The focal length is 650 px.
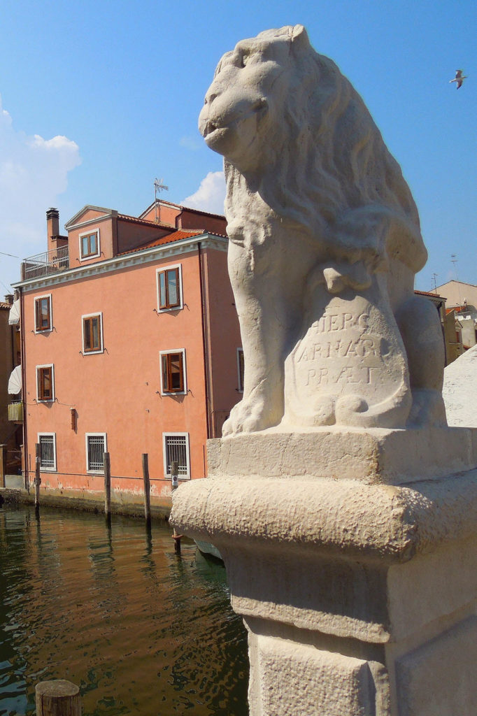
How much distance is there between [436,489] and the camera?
1849mm

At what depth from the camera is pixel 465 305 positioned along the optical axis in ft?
120

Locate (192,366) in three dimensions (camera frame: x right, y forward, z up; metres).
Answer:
(-1.39, 19.66, -0.24)

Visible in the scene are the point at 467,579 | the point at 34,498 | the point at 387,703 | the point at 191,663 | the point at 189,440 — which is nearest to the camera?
the point at 387,703

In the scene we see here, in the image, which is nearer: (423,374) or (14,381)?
(423,374)

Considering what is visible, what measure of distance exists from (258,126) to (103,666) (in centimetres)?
813

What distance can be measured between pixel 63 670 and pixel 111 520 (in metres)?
12.5

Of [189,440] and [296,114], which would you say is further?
[189,440]

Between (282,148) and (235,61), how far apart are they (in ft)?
1.09

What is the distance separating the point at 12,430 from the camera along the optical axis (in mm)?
30094

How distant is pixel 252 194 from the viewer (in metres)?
2.26

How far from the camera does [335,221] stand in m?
2.21

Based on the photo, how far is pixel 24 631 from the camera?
1003 centimetres

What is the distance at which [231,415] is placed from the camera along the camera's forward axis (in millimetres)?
2279

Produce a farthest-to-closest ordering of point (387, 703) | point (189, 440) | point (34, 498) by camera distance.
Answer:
1. point (34, 498)
2. point (189, 440)
3. point (387, 703)

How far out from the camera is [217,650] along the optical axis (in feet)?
29.0

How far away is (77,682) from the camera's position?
8008mm

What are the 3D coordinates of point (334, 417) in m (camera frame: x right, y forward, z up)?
(0.30, 2.00, -0.18)

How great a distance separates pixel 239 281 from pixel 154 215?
24.2 meters

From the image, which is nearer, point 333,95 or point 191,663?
point 333,95

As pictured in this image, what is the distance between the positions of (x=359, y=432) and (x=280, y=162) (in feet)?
3.19

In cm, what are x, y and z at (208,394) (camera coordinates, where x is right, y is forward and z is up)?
(-90, 1909, -106)

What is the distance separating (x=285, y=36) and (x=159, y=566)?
1342 centimetres
